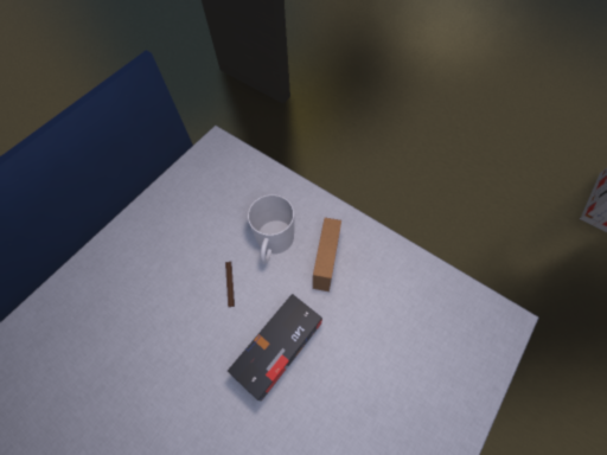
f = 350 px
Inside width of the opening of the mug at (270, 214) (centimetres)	8
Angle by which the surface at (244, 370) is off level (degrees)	0
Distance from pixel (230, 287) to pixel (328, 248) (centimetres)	22
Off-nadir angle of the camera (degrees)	27
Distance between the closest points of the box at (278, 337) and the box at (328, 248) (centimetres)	4
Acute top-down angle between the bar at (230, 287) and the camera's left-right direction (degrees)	81
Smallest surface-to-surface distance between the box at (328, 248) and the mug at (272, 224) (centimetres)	6
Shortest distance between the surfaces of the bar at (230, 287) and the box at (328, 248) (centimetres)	16
